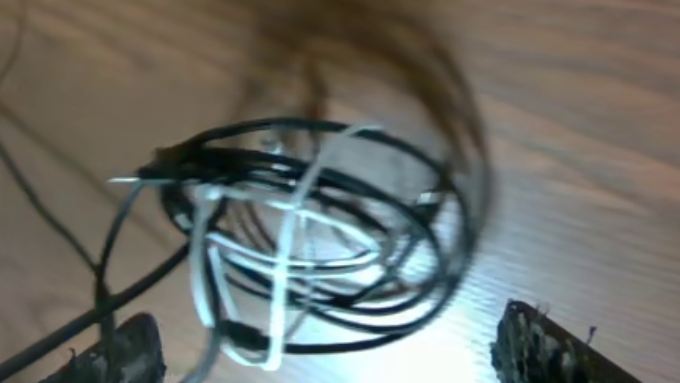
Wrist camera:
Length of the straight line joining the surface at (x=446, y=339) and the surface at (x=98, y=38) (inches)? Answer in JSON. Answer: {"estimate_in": 10.8}
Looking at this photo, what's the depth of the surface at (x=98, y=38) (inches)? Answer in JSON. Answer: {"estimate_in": 12.3}
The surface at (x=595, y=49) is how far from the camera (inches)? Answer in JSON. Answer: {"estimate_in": 8.5}
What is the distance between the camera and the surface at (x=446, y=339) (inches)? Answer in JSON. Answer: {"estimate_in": 10.7}
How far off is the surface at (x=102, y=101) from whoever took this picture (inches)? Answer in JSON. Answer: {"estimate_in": 12.7}
